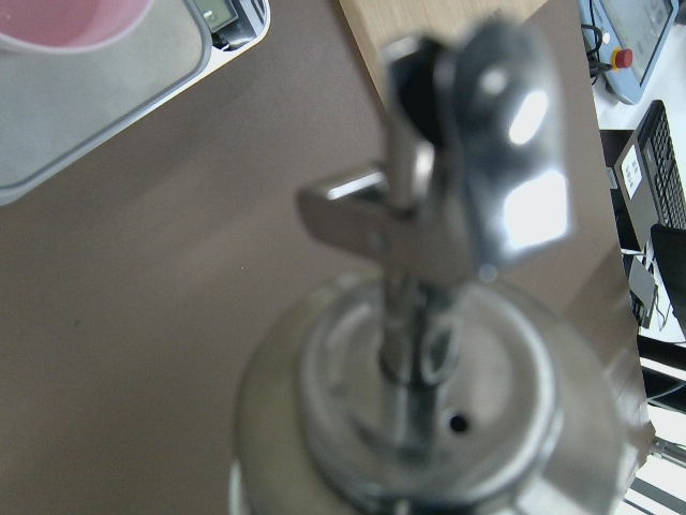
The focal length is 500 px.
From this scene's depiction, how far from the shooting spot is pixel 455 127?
8.5cm

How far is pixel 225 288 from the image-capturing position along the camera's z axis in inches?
13.94

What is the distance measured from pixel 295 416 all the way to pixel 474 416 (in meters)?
0.049

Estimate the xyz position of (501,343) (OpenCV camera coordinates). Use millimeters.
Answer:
(46, 26, 144)

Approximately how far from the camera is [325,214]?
13.2cm

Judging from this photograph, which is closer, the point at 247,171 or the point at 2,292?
the point at 2,292

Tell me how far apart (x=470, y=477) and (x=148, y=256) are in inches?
10.08

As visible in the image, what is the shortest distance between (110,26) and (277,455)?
6.35 inches

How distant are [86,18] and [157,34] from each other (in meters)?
0.053

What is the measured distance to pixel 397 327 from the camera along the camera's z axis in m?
0.123

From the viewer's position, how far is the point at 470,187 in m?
0.088

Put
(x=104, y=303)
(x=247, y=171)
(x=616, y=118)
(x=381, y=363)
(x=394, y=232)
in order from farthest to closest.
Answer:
(x=616, y=118)
(x=247, y=171)
(x=104, y=303)
(x=381, y=363)
(x=394, y=232)

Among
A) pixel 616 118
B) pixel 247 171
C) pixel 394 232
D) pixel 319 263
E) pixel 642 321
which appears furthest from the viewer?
pixel 642 321

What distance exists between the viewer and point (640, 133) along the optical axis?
923mm

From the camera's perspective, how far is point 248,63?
33.1cm

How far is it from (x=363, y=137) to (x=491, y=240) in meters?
0.327

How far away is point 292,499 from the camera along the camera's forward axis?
0.427ft

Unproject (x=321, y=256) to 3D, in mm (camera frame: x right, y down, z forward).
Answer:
(-19, 1, 403)

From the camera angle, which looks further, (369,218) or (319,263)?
(319,263)

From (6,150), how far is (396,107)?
218mm

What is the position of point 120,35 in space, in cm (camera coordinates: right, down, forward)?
(-7.7, -7.6, 17.0)

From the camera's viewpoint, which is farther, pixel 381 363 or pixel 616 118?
pixel 616 118

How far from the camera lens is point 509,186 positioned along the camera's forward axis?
0.090m
